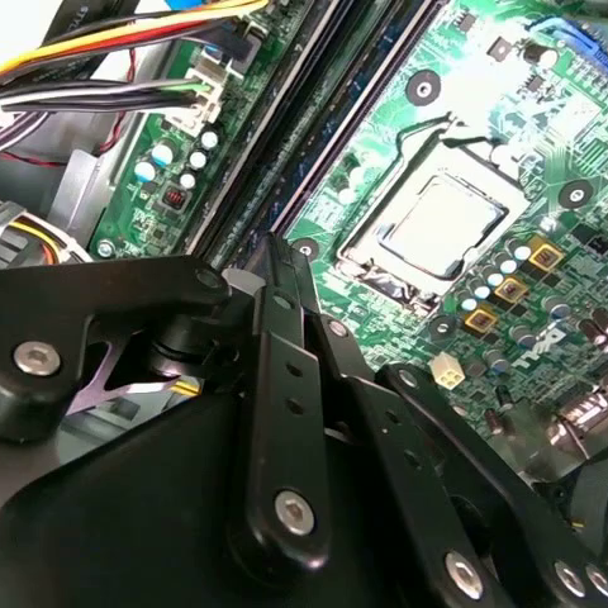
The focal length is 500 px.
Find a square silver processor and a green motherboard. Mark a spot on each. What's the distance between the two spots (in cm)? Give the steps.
Square silver processor: pixel (446, 203), depth ≈ 19.2 cm
Green motherboard: pixel (471, 233), depth ≈ 19.8 cm
Gap in the image plane ≈ 1.7 cm
Depth gap = 19.8 − 19.2 = 0.6 cm
Distance = √(gap in the image plane² + depth gap²) = √(1.7² + 0.6²) = 1.8 cm
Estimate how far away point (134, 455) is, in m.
0.07
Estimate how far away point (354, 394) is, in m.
0.10
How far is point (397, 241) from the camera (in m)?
0.20
